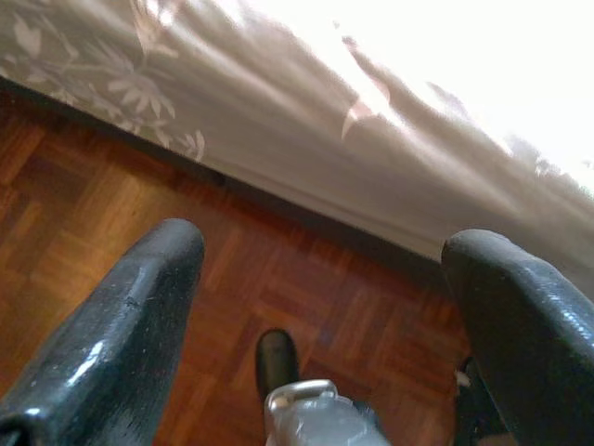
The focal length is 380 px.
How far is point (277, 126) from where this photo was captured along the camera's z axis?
364mm

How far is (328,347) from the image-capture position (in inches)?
26.49

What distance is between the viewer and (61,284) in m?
0.666

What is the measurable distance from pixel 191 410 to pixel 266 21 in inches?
24.11

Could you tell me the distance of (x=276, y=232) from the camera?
70.1 cm

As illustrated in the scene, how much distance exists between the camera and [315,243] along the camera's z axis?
70.2 centimetres

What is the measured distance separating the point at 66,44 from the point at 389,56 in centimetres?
33.6

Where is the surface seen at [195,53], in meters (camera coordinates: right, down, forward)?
(-0.096, -0.155, 0.336)

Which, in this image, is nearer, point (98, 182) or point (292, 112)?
point (292, 112)

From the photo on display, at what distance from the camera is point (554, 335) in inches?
2.41

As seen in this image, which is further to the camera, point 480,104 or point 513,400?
point 480,104

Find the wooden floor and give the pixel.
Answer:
(112, 214)

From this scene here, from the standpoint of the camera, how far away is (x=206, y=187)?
0.706 meters

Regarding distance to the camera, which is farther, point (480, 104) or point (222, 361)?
point (222, 361)

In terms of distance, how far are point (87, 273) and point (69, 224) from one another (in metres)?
0.101

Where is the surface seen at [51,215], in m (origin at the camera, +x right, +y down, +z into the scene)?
(-0.467, -0.017, 0.689)

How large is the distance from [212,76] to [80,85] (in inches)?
8.50

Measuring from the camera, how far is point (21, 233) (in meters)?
0.682
